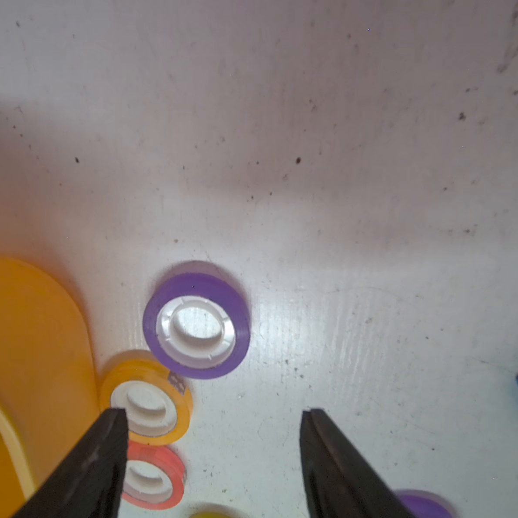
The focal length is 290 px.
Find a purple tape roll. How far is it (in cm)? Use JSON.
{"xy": [194, 357], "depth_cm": 15.3}
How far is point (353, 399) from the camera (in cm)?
15.2
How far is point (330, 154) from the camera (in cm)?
11.2
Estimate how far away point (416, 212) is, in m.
0.12
